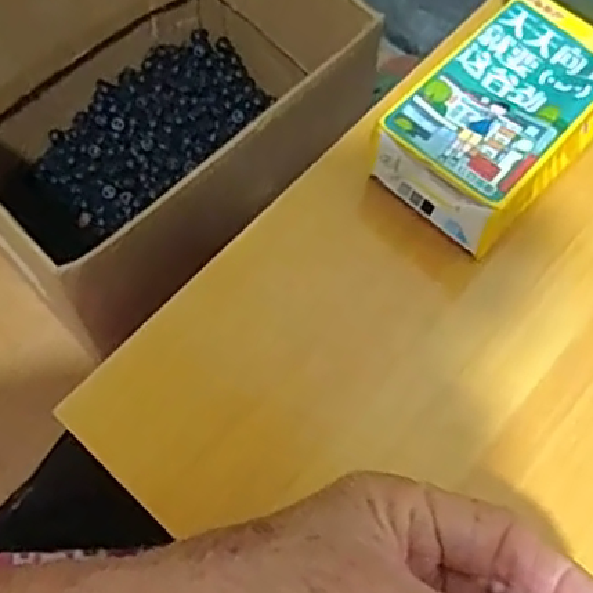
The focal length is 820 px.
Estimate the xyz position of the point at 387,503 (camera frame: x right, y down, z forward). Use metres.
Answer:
(0.028, 0.063, 0.256)

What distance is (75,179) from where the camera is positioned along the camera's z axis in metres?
0.913

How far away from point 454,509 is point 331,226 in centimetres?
14.2

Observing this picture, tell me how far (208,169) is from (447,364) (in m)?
0.357

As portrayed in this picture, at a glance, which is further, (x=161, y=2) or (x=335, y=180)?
(x=161, y=2)

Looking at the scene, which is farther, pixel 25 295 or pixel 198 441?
pixel 25 295

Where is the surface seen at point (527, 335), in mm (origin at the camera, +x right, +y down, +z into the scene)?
(95, 16, 341)

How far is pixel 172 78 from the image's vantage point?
0.953 m

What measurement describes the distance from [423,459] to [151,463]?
10.4cm

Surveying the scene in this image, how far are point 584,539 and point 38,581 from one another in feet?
0.632

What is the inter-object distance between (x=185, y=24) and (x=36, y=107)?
20.7cm

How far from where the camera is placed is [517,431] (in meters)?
0.324

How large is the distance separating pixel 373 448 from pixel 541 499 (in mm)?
64

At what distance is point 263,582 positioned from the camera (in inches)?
8.82

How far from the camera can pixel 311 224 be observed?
357mm

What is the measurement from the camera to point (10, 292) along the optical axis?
0.908m

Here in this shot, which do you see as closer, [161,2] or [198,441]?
[198,441]

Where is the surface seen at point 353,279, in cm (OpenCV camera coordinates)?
(2.4, -0.7, 34.9)

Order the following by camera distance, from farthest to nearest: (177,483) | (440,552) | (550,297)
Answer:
(550,297) → (177,483) → (440,552)

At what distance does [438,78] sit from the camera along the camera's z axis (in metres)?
0.340

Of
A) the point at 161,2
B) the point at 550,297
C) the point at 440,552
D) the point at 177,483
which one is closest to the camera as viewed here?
the point at 440,552

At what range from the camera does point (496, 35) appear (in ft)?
1.158

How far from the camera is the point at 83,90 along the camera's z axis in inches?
35.87
